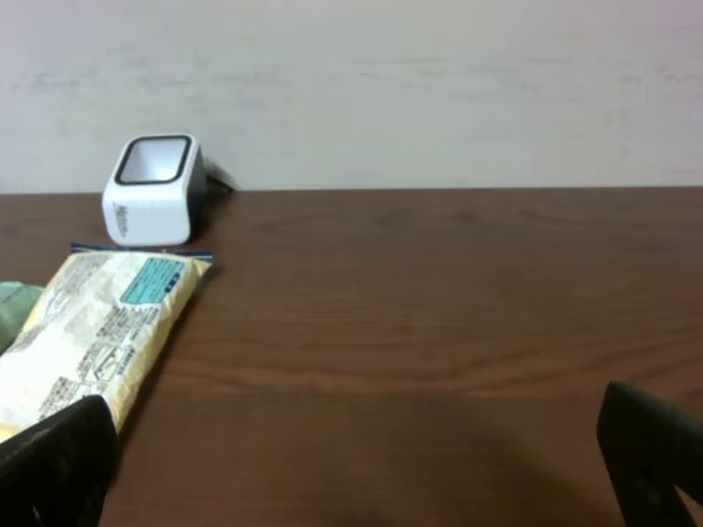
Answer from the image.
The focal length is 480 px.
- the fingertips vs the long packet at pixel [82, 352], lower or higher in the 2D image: lower
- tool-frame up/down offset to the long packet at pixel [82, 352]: down by 11.7 cm
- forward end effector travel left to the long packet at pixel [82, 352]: 19.2 cm
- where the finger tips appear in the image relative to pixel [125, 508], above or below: above
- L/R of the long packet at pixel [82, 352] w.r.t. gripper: left
